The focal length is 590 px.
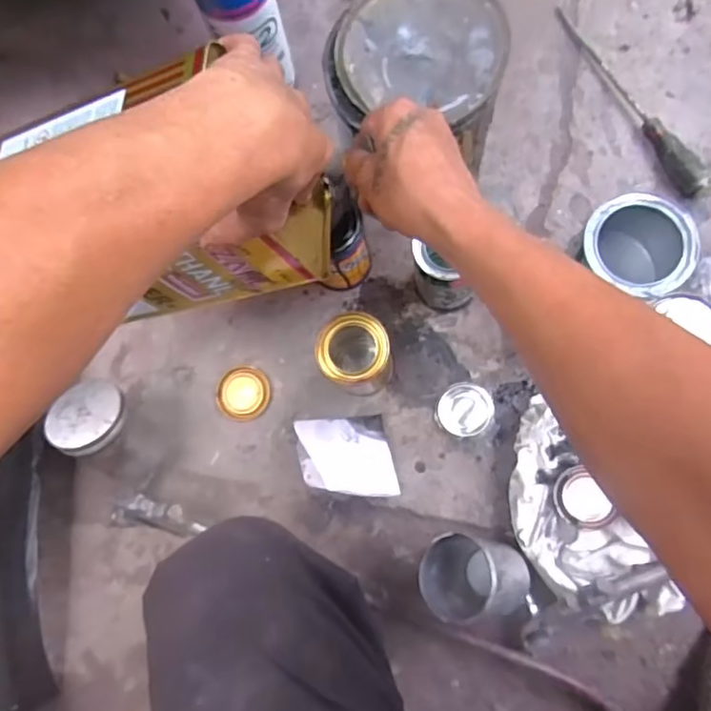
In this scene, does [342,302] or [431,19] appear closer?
[431,19]

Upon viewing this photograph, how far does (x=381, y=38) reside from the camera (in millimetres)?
542

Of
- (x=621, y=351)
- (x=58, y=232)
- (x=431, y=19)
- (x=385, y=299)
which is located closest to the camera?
(x=58, y=232)

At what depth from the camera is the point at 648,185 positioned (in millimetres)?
706

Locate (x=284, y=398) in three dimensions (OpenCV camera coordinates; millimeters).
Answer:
(-85, 52, 707)

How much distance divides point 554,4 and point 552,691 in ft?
2.65

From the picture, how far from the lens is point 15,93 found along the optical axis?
32.10 inches

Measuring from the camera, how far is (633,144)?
2.333 ft

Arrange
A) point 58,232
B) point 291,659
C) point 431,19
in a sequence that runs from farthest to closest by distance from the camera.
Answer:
point 431,19, point 291,659, point 58,232

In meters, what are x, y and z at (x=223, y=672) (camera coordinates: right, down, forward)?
(-0.090, 0.215, 0.400)

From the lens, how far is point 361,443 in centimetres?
65.5

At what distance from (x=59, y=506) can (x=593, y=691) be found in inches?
25.18

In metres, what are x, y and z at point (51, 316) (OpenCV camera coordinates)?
(-0.095, -0.012, 0.185)

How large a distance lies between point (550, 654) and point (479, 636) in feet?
0.24

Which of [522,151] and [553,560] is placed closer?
[553,560]

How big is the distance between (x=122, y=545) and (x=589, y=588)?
1.708 feet

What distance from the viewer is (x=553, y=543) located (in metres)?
0.62

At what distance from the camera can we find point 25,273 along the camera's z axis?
0.580 feet

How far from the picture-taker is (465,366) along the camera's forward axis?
0.69 meters

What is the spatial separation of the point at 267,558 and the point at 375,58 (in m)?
0.44

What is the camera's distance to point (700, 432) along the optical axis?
244mm

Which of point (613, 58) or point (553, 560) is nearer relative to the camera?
point (553, 560)

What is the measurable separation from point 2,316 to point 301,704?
1.160 feet
